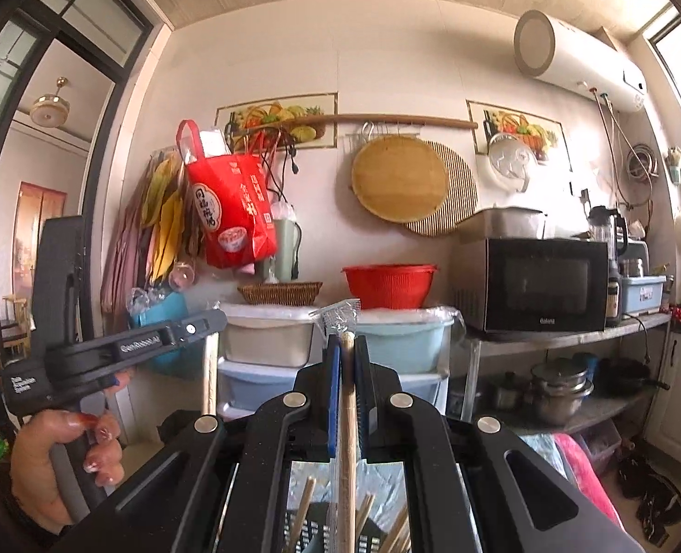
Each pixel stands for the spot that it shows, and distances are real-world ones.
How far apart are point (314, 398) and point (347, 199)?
104.1 cm

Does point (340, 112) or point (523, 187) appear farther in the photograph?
point (340, 112)

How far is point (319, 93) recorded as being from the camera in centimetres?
107.4

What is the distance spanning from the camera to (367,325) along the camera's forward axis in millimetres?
696

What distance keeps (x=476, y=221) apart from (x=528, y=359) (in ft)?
2.264

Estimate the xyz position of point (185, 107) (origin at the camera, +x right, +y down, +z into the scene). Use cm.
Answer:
(-81.3, -88.1, 112.7)

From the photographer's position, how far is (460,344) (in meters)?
0.740

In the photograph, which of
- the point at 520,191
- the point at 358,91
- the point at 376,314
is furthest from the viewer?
the point at 358,91

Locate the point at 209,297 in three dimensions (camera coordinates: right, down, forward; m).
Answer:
(-0.540, 0.089, 1.087)

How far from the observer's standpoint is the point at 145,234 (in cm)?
103.0

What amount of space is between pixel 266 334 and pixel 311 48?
4.402 ft

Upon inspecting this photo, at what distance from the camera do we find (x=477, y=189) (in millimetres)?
1028

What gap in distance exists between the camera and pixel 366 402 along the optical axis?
7.8 centimetres

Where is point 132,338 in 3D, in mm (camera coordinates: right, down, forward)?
(-111, 33, 120)

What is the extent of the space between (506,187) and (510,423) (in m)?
0.937

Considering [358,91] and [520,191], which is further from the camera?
[358,91]

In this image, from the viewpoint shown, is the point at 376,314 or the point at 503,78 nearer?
the point at 376,314

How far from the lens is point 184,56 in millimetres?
1141

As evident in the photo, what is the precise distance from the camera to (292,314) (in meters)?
0.750

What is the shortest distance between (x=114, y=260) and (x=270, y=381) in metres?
0.984

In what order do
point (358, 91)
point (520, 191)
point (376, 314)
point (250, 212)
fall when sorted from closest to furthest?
point (376, 314) → point (250, 212) → point (520, 191) → point (358, 91)

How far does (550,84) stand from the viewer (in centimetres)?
97.4

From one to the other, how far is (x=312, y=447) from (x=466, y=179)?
116.3 centimetres
